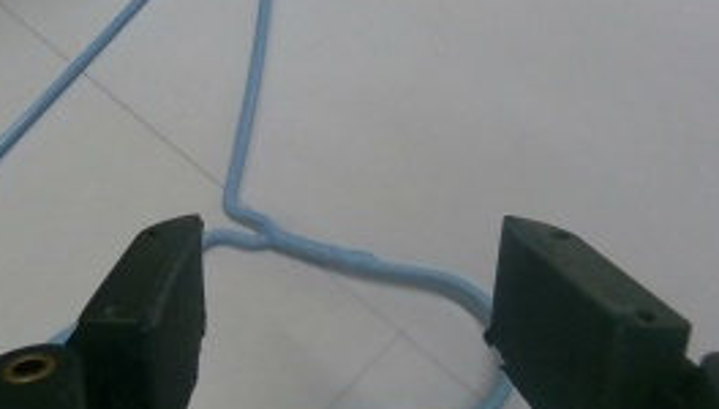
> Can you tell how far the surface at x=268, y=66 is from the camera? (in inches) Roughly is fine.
It's 9in away.
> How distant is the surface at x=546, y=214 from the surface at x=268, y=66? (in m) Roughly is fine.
roughly 0.12m
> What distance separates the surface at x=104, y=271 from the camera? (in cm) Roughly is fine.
18cm, roughly.
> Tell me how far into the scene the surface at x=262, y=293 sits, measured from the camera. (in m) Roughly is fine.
The depth is 0.18m.
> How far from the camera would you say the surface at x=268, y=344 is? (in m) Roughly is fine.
Close to 0.17m.
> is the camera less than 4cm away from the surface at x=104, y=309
no
